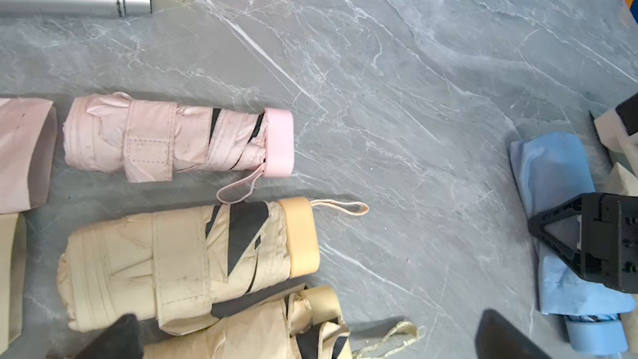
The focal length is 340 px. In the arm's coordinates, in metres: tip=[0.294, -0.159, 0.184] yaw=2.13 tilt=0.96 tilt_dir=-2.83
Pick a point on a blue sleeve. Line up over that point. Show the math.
Blue sleeve: pixel (553, 165)
Where the gripper would land: (243, 320)
Error right in the image: about 0.303 m
Error up in the image: about 0.128 m
Image right, in the arm's axes = (cos(yaw), sin(yaw)) = (cos(2.13), sin(2.13)) = (-0.531, 0.848)
Image up, in the arm's axes = (-sin(yaw), cos(yaw)) = (-0.848, -0.531)
Move = error right * image right + error up * image up = 0.303 * (-0.531, 0.848) + 0.128 * (-0.848, -0.531) = (-0.269, 0.189) m
New position = tip + move = (0.294, -0.159) + (-0.269, 0.189) = (0.025, 0.030) m
Distance to move = sqrt((-0.269)^2 + 0.189^2) = 0.329 m
Lined up to begin with (within 0.02 m)? 0.329 >= 0.02, so no
